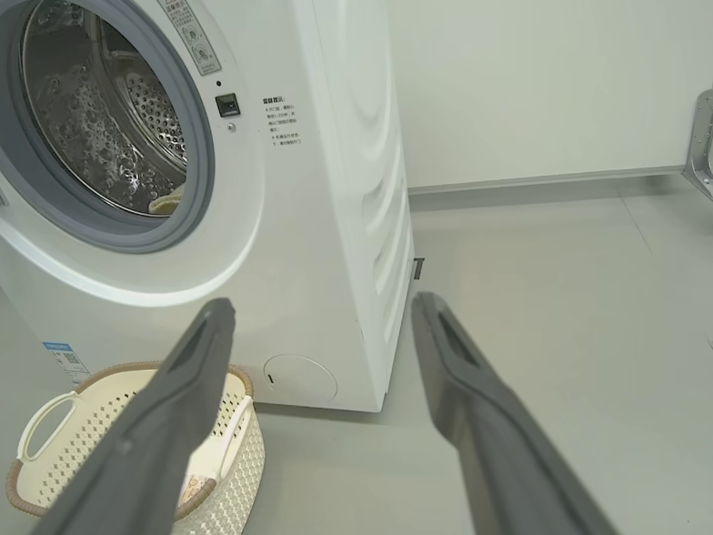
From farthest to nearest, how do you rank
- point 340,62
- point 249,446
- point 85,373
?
point 85,373, point 249,446, point 340,62

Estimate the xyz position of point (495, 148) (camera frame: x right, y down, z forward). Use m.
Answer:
(0.318, -0.274, 1.043)

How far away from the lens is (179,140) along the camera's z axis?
79.0cm

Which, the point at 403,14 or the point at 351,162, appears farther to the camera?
the point at 403,14

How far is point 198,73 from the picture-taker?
1.368ft

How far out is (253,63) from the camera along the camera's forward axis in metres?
0.384

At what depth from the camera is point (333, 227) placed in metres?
0.467

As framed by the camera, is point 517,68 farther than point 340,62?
Yes

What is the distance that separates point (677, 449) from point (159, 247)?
2.248ft

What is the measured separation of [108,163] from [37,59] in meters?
0.176

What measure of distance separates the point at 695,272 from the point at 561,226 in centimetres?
26.8

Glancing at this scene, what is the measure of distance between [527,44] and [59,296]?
38.28 inches

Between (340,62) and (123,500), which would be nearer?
(123,500)

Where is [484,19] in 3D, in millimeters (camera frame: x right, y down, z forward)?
(257, -498, 893)

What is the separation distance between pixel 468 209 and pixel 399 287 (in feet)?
1.581

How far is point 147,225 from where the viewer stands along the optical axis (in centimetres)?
58.0

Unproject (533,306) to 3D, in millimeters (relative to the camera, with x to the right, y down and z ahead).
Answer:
(313, 68, 821)

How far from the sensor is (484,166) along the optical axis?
1.069 meters

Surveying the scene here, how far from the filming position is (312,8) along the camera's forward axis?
1.272 ft

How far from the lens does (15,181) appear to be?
0.549m

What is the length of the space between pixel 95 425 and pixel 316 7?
0.618m

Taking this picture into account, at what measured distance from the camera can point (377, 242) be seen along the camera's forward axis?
617 mm

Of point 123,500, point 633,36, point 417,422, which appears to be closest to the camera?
point 123,500
